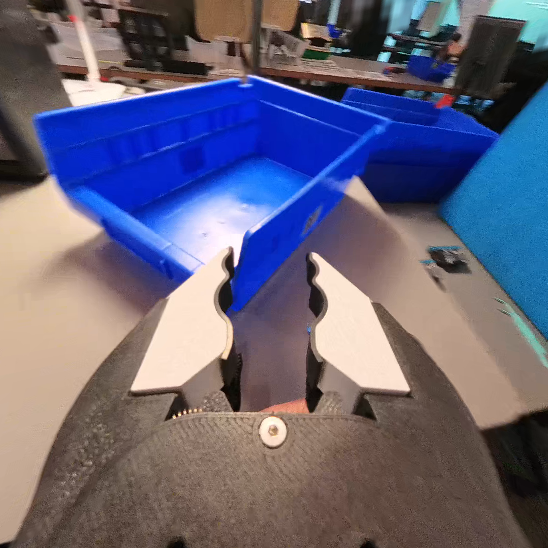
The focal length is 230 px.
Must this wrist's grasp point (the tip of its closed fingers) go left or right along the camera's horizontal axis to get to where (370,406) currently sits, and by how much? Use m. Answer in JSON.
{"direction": "right", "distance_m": 0.026}

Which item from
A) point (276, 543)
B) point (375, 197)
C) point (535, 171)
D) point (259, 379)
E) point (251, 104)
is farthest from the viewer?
point (375, 197)

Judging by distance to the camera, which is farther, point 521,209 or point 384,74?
point 384,74

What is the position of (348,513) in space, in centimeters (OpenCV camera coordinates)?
(1.3, 4.2, 4.0)

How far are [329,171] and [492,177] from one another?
1.514 ft

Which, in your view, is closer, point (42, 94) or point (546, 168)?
point (42, 94)

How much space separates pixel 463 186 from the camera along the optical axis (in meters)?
0.501

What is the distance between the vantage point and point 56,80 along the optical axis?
322mm

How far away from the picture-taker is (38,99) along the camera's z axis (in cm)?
28.5

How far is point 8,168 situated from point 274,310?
14.06 inches

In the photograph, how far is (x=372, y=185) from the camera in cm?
53.0

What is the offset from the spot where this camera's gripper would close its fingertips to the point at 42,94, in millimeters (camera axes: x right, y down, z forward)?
(-293, -213, 139)

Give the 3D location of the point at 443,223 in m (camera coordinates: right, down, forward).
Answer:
(0.404, -0.120, 0.549)

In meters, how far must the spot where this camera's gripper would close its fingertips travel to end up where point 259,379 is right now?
0.096

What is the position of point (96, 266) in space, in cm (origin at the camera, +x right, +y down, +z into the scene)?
(-17.0, -0.7, 22.0)

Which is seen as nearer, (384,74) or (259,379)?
(259,379)

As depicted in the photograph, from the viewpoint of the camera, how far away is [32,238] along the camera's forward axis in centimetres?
23.3

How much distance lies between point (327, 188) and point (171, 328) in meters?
0.186

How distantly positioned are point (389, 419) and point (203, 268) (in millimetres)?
92

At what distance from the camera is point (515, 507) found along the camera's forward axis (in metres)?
0.798

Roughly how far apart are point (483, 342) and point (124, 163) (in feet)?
1.774

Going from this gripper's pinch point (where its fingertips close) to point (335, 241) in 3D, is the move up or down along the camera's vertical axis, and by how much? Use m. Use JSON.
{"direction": "up", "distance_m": 0.026}

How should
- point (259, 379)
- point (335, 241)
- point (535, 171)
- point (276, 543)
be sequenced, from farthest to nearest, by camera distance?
point (535, 171)
point (335, 241)
point (259, 379)
point (276, 543)

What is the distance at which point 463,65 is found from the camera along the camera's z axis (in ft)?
4.053

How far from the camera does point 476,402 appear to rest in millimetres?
180

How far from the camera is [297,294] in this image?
226mm

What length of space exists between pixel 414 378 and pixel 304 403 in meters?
0.119
